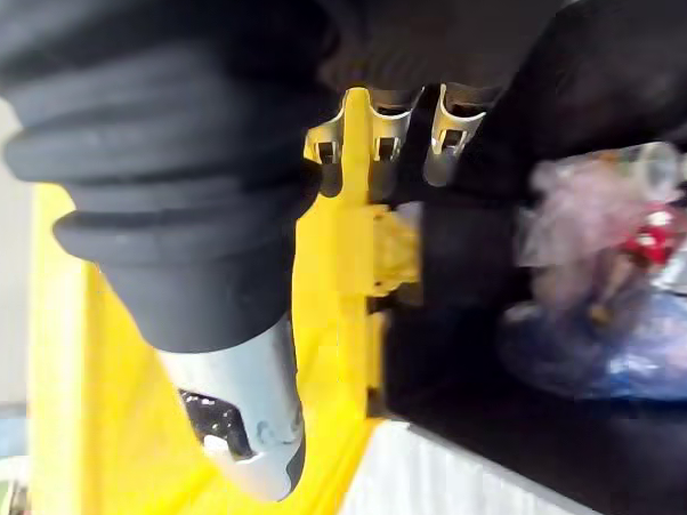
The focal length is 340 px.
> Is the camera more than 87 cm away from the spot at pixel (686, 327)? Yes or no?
No
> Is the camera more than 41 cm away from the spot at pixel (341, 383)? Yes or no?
No
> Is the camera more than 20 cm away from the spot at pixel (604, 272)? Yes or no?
Yes
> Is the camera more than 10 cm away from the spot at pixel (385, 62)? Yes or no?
No
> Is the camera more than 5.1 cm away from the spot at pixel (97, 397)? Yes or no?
Yes
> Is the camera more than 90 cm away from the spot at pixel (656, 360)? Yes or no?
No
